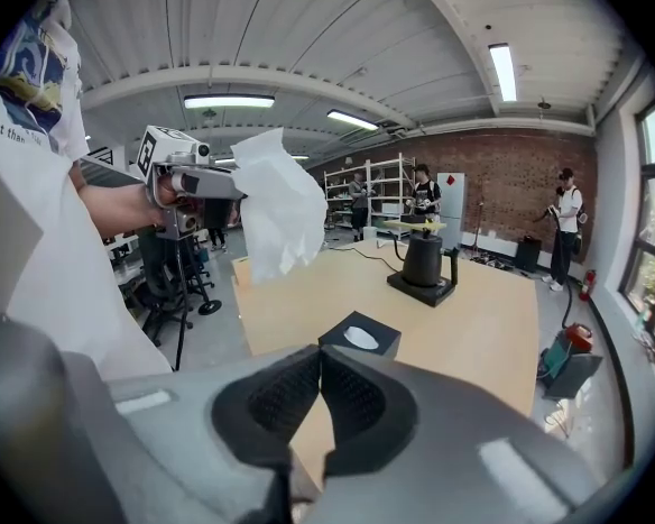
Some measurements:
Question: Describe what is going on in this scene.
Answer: A gripper is pointed at a light wooden table in a large room with a brick wall, while another hand-held gripper on the left holds up a white tissue. A black tissue box and a dark kettle-like object on a black base are on the table. Several people are standing in the background near white shelves and along the right side of the room.

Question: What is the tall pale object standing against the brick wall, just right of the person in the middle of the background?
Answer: It looks like a light-coloured refrigerator with a small red mark on its door.

Question: Is it the surface at 442,193 or the surface at 182,175 that's closer to the camera?
Answer: the surface at 182,175

Question: How distant is the tissue @ 277,205 from the surface at 387,208 in metres?
Answer: about 4.31 m

